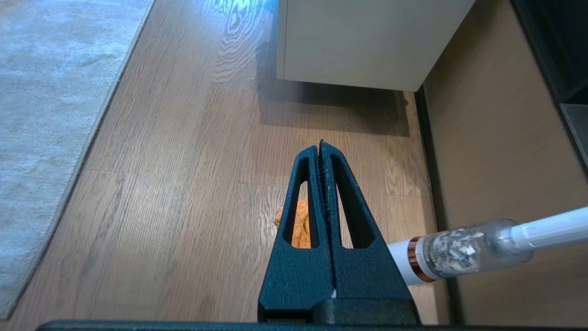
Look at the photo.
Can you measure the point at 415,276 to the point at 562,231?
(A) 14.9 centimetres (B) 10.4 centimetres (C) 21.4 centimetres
C
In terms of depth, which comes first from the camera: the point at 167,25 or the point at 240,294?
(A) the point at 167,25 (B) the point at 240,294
B
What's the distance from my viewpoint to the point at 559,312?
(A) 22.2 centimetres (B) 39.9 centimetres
B
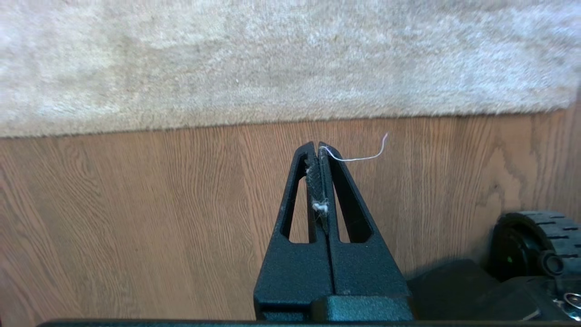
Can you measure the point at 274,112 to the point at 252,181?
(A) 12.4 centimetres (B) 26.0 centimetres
A
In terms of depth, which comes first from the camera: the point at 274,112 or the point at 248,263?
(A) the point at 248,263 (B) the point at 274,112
B
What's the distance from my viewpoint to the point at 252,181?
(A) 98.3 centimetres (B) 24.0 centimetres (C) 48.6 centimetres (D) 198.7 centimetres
C
